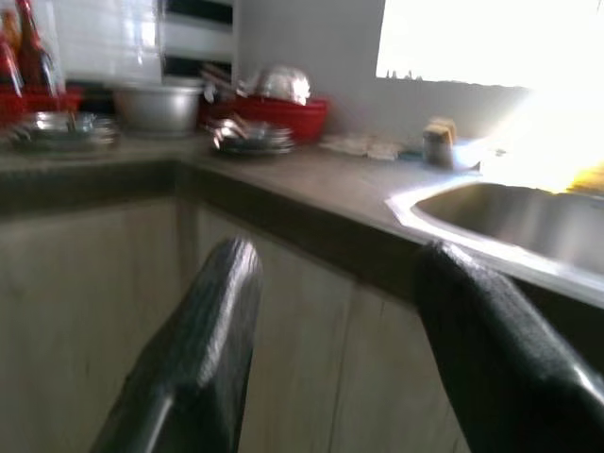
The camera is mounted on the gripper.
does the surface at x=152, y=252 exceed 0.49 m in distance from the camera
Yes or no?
yes

